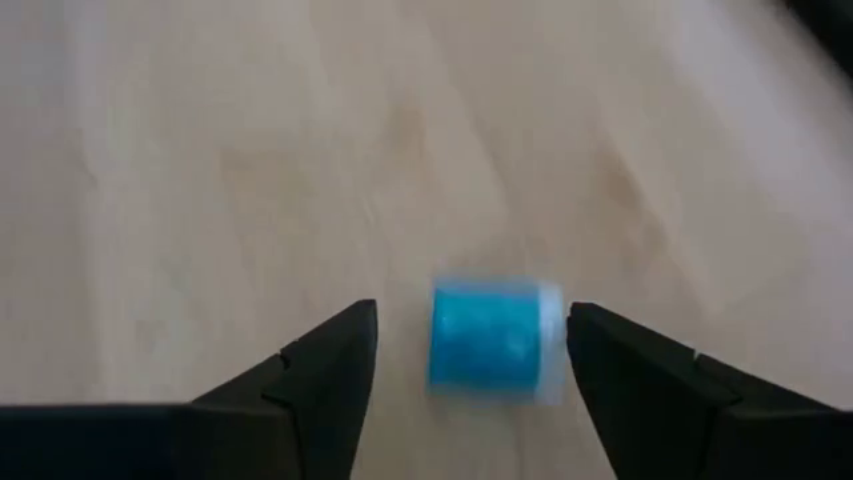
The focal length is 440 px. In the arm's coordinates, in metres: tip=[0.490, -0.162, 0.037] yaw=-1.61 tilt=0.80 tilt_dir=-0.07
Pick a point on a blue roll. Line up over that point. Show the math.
Blue roll: at (487, 339)
Spot straight below the gripper: (471, 317)
Gap right in the image ≈ 0.002 m
Gap up in the image ≈ -0.007 m
Image right, in the arm's axes = (cos(yaw), sin(yaw)) = (cos(-1.61), sin(-1.61)) = (-0.039, -0.999)
Image up, in the arm's axes = (-sin(yaw), cos(yaw)) = (0.999, -0.039)
Move = gap right × image right + gap up × image up = 0.002 × (-0.039, -0.999) + (-0.007) × (0.999, -0.039) = (-0.007, -0.002) m
Goal = tip + move = (0.490, -0.162) + (-0.007, -0.002) = (0.483, -0.164) m
Distance to move = √((-0.007)² + (-0.002)²) = 0.007 m
Lined up already (within 0.02 m)? 0.007 < 0.02, so yes
